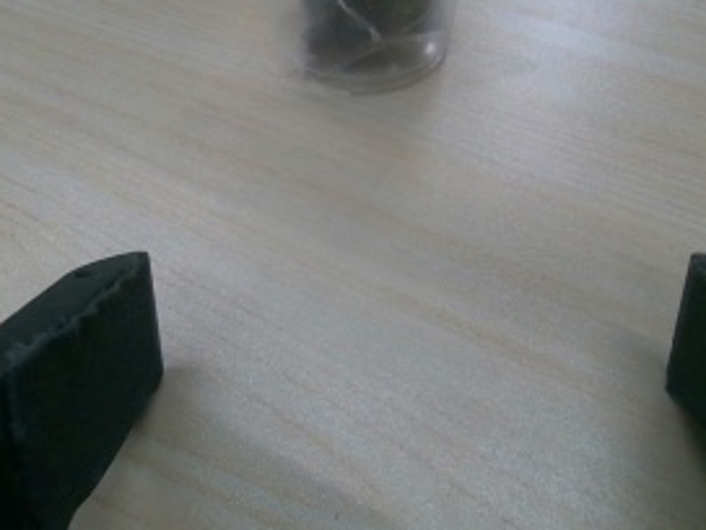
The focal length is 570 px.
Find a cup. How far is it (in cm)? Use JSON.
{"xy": [377, 6], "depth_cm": 12.9}
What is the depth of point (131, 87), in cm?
14.7
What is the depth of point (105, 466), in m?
0.07
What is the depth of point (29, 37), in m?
0.16
